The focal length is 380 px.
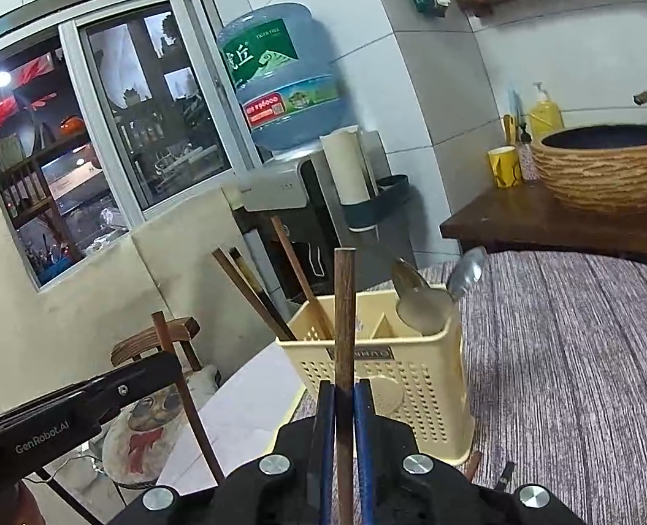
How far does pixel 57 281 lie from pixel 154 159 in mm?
441

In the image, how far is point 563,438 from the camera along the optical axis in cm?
26.0

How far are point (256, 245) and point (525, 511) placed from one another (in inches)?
43.67

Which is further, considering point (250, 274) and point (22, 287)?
point (22, 287)

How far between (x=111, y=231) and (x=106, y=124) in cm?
31.9

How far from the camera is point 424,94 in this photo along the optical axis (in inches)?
32.47

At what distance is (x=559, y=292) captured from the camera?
1.487 feet

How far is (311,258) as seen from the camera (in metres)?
0.993

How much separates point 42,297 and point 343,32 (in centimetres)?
102.2

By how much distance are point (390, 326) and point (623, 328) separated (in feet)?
0.972

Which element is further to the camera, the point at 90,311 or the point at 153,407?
the point at 90,311

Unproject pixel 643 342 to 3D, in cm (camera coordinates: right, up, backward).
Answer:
(35.9, -8.0, -30.4)

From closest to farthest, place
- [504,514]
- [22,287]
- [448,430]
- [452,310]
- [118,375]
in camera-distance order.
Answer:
[504,514]
[118,375]
[452,310]
[448,430]
[22,287]

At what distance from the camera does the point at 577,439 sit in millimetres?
252

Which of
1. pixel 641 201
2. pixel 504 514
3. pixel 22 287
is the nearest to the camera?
pixel 504 514

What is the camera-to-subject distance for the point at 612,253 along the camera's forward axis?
0.552 m

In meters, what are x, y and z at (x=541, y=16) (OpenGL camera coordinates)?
(0.587, 0.709, -0.760)

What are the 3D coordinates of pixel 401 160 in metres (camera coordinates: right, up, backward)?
(0.200, 0.266, -0.943)

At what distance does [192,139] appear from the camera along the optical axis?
3.519 feet

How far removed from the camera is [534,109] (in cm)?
88.2

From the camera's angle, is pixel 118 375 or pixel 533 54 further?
pixel 533 54

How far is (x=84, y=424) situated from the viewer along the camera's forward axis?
0.370 feet

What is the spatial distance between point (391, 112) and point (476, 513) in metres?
0.946
